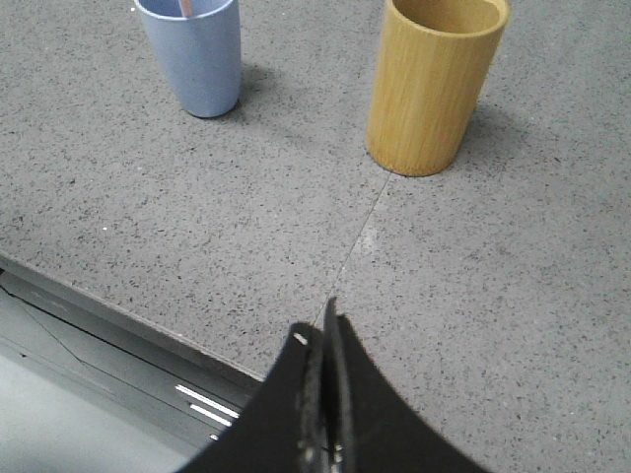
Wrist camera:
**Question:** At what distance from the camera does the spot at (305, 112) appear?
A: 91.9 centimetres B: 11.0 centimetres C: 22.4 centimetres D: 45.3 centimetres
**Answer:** D

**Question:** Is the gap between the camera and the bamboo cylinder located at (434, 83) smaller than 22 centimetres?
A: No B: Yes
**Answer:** A

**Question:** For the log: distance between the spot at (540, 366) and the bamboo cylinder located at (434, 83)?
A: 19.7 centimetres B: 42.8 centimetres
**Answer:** A

